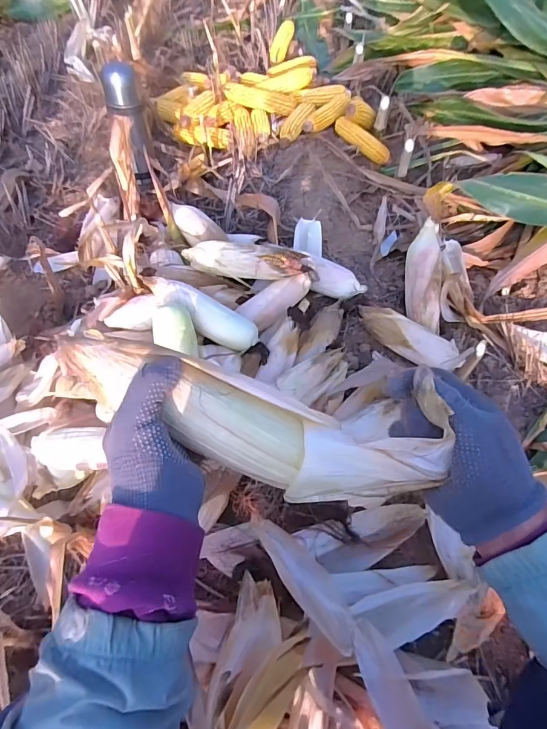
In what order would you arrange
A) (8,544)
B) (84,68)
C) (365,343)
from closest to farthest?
(8,544) → (365,343) → (84,68)

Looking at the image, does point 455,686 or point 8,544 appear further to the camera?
point 8,544

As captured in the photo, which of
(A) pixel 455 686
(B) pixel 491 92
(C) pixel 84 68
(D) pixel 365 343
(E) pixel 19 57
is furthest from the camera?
(C) pixel 84 68

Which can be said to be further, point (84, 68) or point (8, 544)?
point (84, 68)

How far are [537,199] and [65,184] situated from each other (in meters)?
1.190

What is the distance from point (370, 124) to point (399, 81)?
319 millimetres

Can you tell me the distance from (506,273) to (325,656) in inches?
33.28

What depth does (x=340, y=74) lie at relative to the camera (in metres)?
1.474

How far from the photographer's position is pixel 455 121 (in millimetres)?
1195

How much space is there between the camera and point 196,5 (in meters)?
1.914

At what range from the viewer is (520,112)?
120.9cm

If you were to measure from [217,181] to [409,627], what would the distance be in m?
1.105

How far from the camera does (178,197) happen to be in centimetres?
116.5

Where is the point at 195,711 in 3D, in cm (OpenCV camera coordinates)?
(-9.3, 41.3, 49.5)

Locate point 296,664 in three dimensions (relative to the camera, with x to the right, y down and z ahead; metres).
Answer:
(0.026, 0.347, 0.480)

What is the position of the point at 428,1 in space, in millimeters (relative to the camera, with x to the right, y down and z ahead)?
(561, -1319, 1509)

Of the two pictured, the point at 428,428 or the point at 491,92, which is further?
the point at 491,92

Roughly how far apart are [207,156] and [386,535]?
104.2cm

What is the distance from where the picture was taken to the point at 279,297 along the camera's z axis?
2.652 ft

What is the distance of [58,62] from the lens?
151.4 centimetres

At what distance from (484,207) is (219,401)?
3.235 feet

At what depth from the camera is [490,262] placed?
1011 mm

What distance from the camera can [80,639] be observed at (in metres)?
0.222
